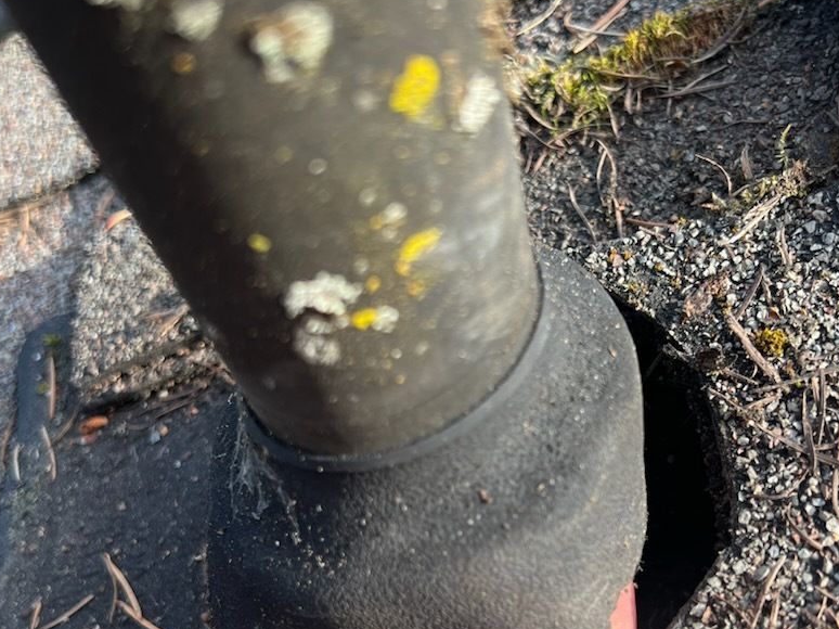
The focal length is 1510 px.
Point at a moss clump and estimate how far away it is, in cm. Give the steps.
Pixel: (634, 62)
Endpoints: (538, 110), (753, 3)
Span in pixels = √((753 - 538)² + (110 - 3)²) = 240 px
Real span ≈ 4.2 cm
Depth = focal length × real span / span in pixels = 1510 × 4.2 / 240 = 26.4 cm
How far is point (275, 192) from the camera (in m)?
0.15
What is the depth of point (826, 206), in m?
0.22
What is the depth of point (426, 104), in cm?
14.8
